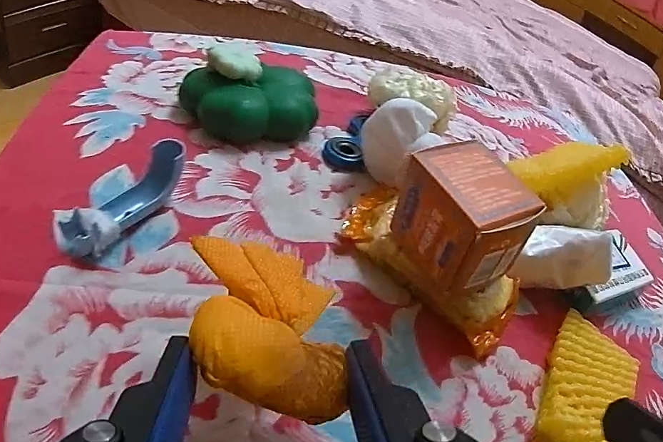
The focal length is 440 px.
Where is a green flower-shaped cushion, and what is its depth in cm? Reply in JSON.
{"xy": [274, 108], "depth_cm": 26.8}
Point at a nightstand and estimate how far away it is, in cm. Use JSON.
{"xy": [40, 11], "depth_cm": 123.0}
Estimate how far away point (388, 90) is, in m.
0.28
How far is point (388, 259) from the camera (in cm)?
20.5
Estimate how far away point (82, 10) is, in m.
1.35
